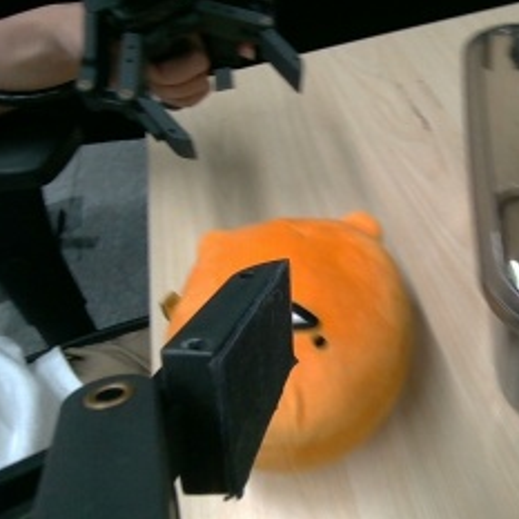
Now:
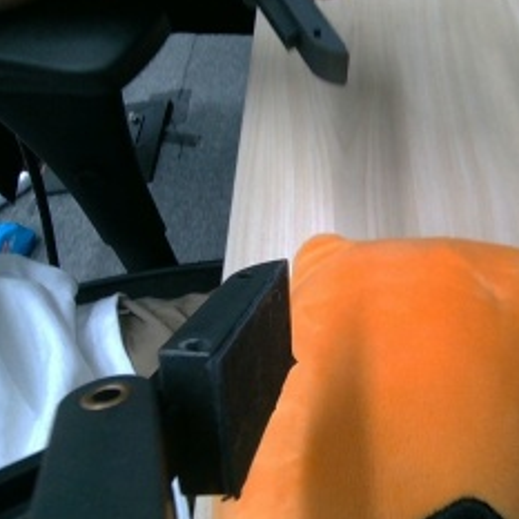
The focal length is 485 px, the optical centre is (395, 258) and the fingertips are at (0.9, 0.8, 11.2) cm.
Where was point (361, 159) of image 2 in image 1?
[239, 204]
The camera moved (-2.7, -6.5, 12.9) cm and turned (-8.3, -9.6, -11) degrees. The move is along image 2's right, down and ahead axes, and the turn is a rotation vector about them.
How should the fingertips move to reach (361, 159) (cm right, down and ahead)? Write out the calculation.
Same point in image 1: (239, 204)
Lens distortion: small
With the camera's turn undone = (239, 204) rotated by (8.3, 9.6, 11) degrees = (341, 114)
Parallax in y = 114 - 159 = -45 px
Pixels from centre = 114 - 258 = -144 px
Depth = (focal length * move down - pixels from centre * move ahead) / parallax = (485 * (-6.5) - (-144) * 12.9) / (-45) = (-3152.5 - (-1857.6)) / (-45) = -1294.9 / (-45) = 28.8 cm
Right of the camera = (x - centre x) * depth / focal length = (361 - 395) * 28.8 / 485 = -2.0 cm
Down from the camera = (y - centre y) * depth / focal length = (159 - 258) * 28.8 / 485 = -5.9 cm
From the fingertips = (right, down, depth) - fingertips = (-2.0, -5.9, 28.8) - (0.9, 0.8, 11.2) = (-2.9, -6.7, 17.6) cm
Between the fingers? no
